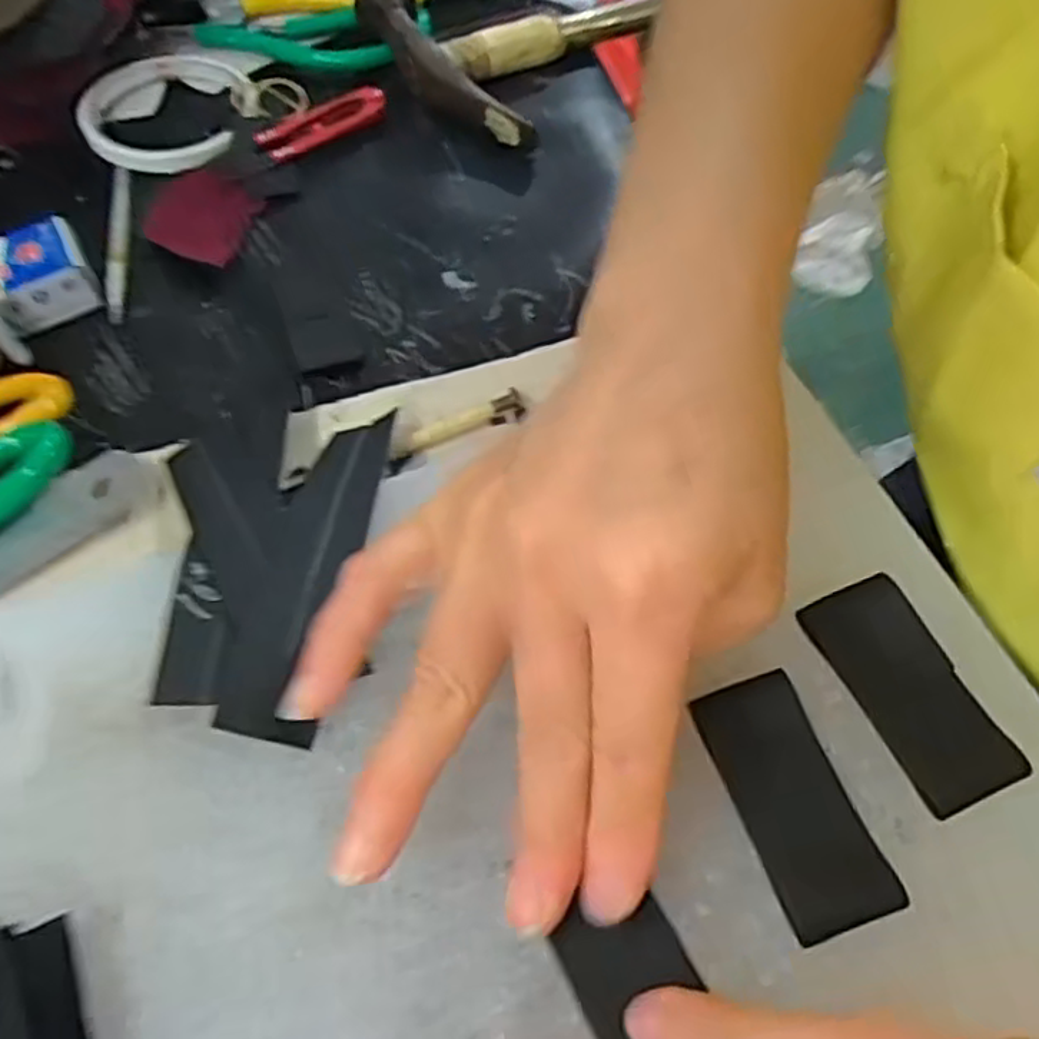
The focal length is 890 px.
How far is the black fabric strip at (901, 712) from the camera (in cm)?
22.7
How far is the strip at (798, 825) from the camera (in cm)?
21.5
